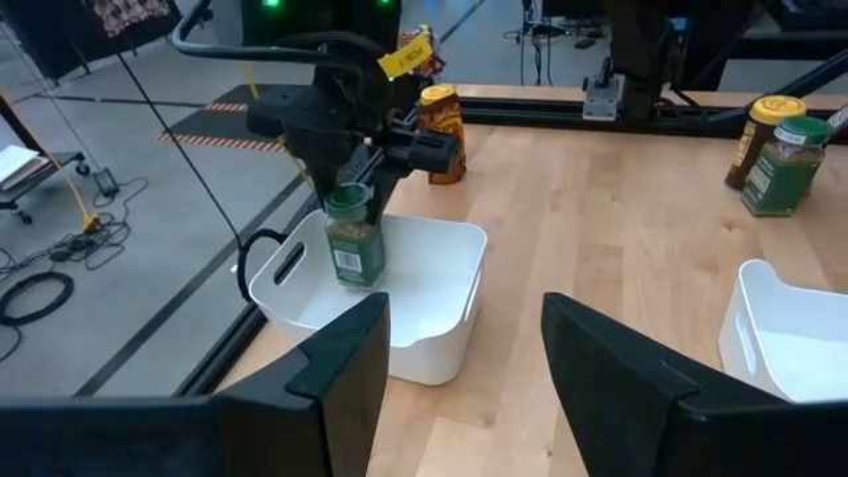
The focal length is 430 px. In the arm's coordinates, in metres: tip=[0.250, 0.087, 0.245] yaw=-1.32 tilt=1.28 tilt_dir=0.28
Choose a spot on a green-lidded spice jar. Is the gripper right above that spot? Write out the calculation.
Green-lidded spice jar: at (355, 248)
Going straight down, the gripper lands: below the image
Error right in the image ≈ -0.101 m
Error up in the image ≈ 0.258 m
Image right, in the arm's axes = (cos(yaw), sin(yaw)) = (cos(-1.32), sin(-1.32)) = (0.248, -0.969)
Image up, in the arm's axes = (-sin(yaw), cos(yaw)) = (0.969, 0.248)
Move = error right × image right + error up × image up = -0.101 × (0.248, -0.969) + 0.258 × (0.969, 0.248) = (0.225, 0.162) m
Goal = tip + move = (0.250, 0.087) + (0.225, 0.162) = (0.475, 0.249) m
Length of the move = √(0.225² + 0.162²) = 0.277 m
Lined up (within 0.02 m)? 0.277 ≥ 0.02, so no
